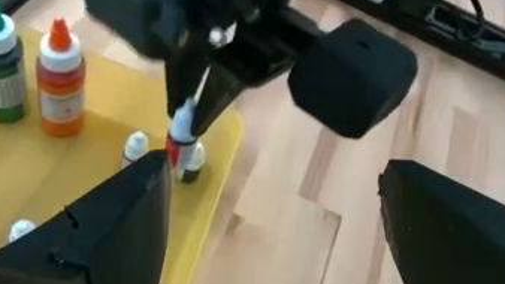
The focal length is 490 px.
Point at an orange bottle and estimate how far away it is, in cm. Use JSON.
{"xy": [62, 65], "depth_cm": 33.4}
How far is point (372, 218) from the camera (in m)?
0.428
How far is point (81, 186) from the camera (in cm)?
38.0
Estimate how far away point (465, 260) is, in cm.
7.4
